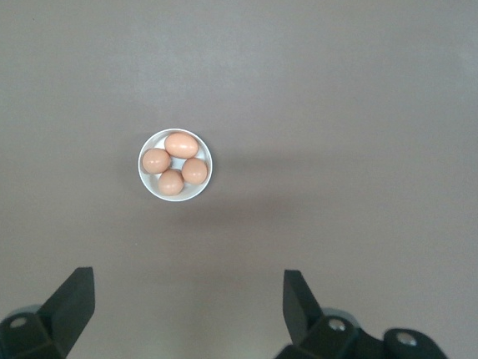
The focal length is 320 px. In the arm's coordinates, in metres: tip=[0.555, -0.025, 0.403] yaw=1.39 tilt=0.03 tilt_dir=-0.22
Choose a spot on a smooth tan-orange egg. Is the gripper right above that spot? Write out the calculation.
Smooth tan-orange egg: at (195, 169)
Where the gripper would land: (204, 165)
Offset right in the picture ≈ -0.014 m
Offset up in the picture ≈ -0.006 m
Picture right, in the arm's axes = (cos(yaw), sin(yaw)) = (cos(1.39), sin(1.39)) = (0.180, 0.984)
Picture up, in the arm's axes = (-sin(yaw), cos(yaw)) = (-0.984, 0.180)
Move = offset right × picture right + offset up × picture up = -0.014 × (0.180, 0.984) + (-0.006) × (-0.984, 0.180) = (0.003, -0.015) m
Goal = tip + move = (0.555, -0.025) + (0.003, -0.015) = (0.558, -0.040) m
Length of the move = √(0.003² + (-0.015)²) = 0.015 m
Lined up (within 0.02 m)? 0.015 < 0.02, so yes
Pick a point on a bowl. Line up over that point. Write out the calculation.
Bowl: at (150, 179)
Where the gripper would land: (204, 165)
Offset right in the picture ≈ -0.091 m
Offset up in the picture ≈ -0.026 m
Picture right, in the arm's axes = (cos(yaw), sin(yaw)) = (cos(1.39), sin(1.39)) = (0.180, 0.984)
Picture up, in the arm's axes = (-sin(yaw), cos(yaw)) = (-0.984, 0.180)
Move = offset right × picture right + offset up × picture up = -0.091 × (0.180, 0.984) + (-0.026) × (-0.984, 0.180) = (0.009, -0.094) m
Goal = tip + move = (0.555, -0.025) + (0.009, -0.094) = (0.564, -0.119) m
Length of the move = √(0.009² + (-0.094)²) = 0.094 m
Lined up before the move (within 0.02 m)? 0.094 ≥ 0.02, so no
